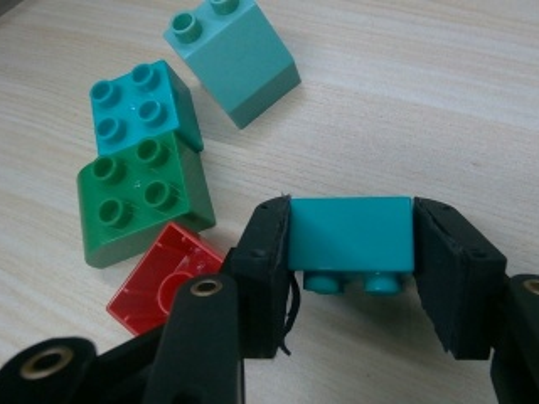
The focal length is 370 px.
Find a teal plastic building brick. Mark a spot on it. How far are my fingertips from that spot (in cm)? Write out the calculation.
Where the fingertips would meet: pixel (350, 223), depth ≈ 11.2 cm
Teal plastic building brick: pixel (349, 233), depth ≈ 8.9 cm
Ahead = object depth - fingertip depth = 8.9 - 11.2 = -2.3 cm
Right of the fingertips ≈ -0.2 cm
Down from the fingertips ≈ 0.1 cm
Distance = √(ahead² + right² + down²) = √((-2.3)² + (-0.2)² + 0.1²) = 2.3 cm
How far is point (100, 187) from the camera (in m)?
0.124
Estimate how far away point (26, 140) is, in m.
0.161
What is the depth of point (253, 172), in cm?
13.8
